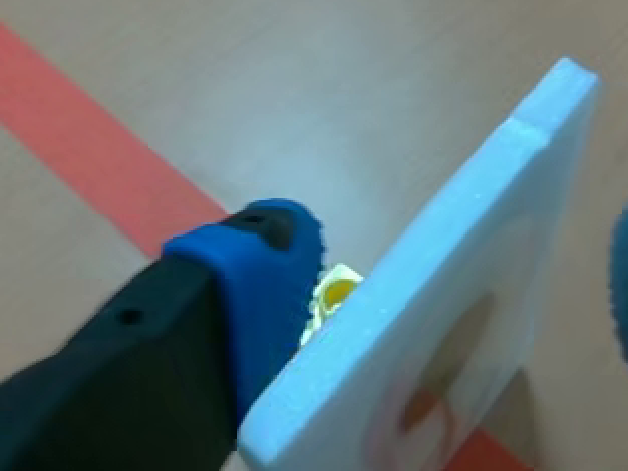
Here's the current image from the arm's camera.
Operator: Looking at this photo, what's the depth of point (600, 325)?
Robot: About 16.1 centimeters.
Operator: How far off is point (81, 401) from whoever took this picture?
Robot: About 8.6 centimeters.
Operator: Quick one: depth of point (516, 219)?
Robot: About 9.8 centimeters.
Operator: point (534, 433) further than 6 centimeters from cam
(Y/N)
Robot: Y.
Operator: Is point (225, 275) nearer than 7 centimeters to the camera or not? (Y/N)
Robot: N.
